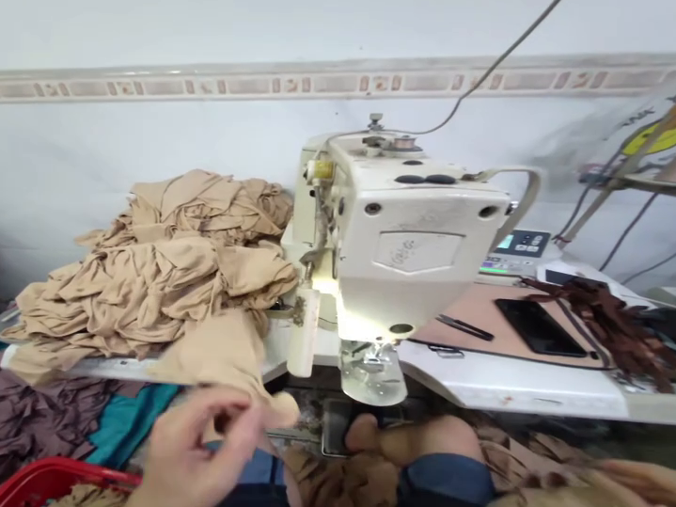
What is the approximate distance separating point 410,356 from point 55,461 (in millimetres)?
988

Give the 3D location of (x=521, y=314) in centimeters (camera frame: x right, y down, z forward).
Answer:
(60.6, 27.9, 110.0)

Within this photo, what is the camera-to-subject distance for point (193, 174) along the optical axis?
798mm

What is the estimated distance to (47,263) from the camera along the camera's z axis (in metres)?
1.261

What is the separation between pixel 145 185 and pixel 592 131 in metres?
1.178

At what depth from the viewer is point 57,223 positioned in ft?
3.619

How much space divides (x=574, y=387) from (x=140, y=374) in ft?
2.343

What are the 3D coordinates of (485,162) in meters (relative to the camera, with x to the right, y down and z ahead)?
(0.372, -0.312, 0.879)

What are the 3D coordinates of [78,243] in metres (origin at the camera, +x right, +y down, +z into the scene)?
(-0.775, -0.043, 0.775)

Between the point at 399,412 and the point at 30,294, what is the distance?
131.5cm

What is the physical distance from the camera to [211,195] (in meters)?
0.743

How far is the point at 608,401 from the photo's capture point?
1.700 ft

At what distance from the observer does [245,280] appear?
1.803 ft

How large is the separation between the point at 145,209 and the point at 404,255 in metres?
0.782

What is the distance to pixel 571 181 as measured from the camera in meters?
0.970

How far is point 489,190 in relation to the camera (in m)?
0.182

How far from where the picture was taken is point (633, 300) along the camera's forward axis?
0.852 meters
